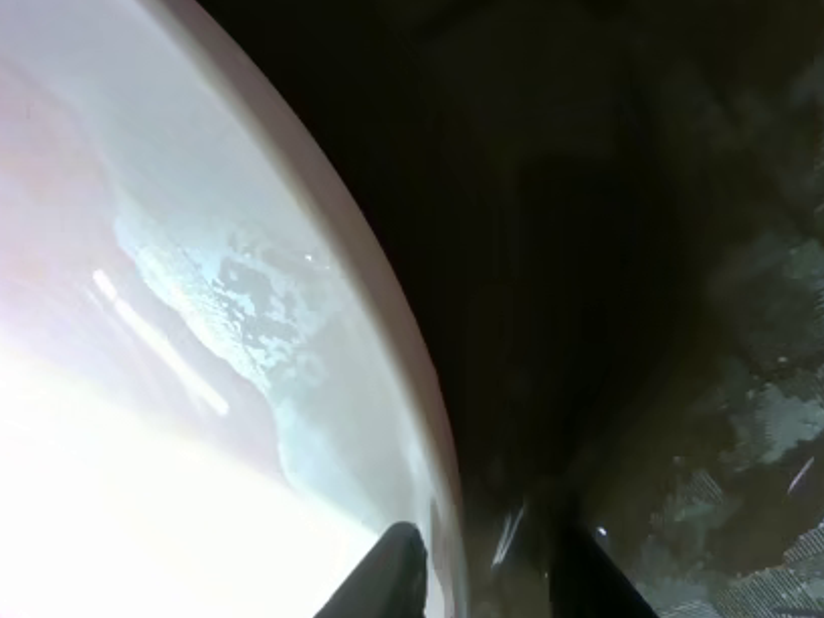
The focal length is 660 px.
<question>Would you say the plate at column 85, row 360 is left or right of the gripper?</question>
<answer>Left.</answer>
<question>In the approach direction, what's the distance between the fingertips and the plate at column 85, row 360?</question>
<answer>1.0in.</answer>
